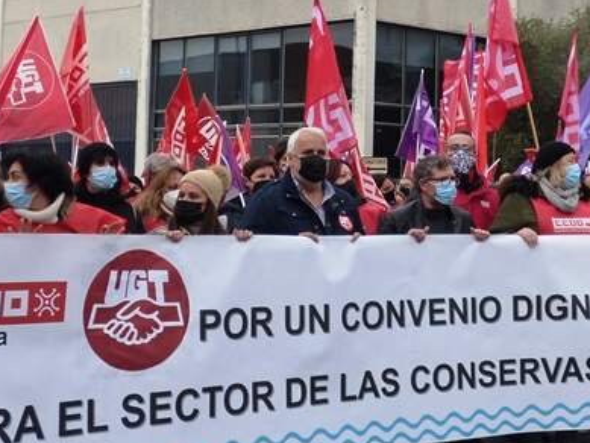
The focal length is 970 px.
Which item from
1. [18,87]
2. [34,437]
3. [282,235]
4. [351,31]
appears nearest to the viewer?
[34,437]

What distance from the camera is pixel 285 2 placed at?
29871 millimetres

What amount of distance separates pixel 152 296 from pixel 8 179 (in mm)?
870

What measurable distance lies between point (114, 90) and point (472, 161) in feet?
97.9

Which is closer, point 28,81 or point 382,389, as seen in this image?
point 382,389

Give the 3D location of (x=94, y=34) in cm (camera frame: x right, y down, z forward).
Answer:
(-719, -676, 3522)

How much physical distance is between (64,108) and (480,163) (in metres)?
3.82

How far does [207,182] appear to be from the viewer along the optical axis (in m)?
4.99

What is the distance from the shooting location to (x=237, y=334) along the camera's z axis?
15.4 feet

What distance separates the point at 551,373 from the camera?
5.34m

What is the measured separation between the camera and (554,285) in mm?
5402

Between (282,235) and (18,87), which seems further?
(18,87)

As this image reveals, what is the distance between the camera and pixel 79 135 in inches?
398

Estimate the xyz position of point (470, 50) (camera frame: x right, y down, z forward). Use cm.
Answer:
(198, -192, 1075)

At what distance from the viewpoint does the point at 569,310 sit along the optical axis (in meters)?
5.41

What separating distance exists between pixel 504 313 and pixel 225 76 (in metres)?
27.1

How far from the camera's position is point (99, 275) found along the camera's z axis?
4.40m

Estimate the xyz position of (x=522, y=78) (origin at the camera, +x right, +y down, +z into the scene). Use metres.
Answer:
(2.17, -1.37, 9.10)

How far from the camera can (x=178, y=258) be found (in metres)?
4.60

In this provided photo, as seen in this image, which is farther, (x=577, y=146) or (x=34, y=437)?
(x=577, y=146)

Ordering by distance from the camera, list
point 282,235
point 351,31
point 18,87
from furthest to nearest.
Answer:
point 351,31 > point 18,87 > point 282,235

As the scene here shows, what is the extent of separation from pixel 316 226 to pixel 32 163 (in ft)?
5.18

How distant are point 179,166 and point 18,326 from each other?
6.18 ft
